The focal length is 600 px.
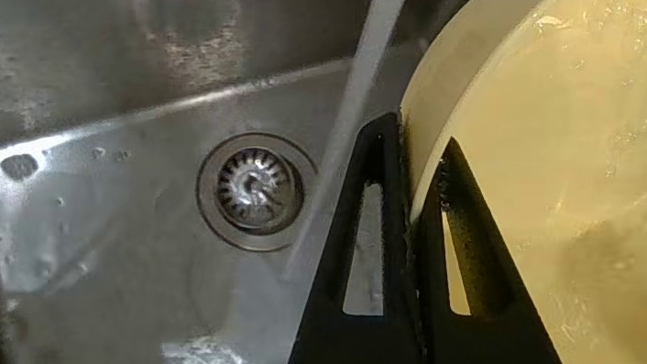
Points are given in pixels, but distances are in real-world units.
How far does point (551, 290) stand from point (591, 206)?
2.8 centimetres

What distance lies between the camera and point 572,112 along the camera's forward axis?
166mm

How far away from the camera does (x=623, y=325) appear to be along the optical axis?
6.61 inches

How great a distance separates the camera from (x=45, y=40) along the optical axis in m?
0.424

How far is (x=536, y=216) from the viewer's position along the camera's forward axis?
0.178 metres

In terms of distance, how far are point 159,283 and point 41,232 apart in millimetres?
109

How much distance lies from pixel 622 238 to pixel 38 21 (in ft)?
1.269

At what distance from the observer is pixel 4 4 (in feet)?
1.268

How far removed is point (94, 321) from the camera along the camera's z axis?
1.664 ft

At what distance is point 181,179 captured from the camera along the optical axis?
559 millimetres

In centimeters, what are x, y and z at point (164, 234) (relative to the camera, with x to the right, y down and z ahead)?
(-14.3, 4.7, 54.3)

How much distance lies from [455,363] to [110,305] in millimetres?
486

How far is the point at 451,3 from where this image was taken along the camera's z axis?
58.2 cm

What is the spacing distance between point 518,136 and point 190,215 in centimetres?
42.7

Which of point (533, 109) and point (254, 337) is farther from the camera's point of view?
point (254, 337)

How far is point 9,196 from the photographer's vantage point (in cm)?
52.1

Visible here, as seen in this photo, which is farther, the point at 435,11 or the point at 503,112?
the point at 435,11

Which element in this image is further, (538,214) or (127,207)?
(127,207)

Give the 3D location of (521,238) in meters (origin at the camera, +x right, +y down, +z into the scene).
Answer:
(0.060, 0.017, 0.179)

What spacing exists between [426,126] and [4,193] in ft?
1.649

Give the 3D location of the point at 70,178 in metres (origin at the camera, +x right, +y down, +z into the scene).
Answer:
(-0.225, -0.003, 0.536)
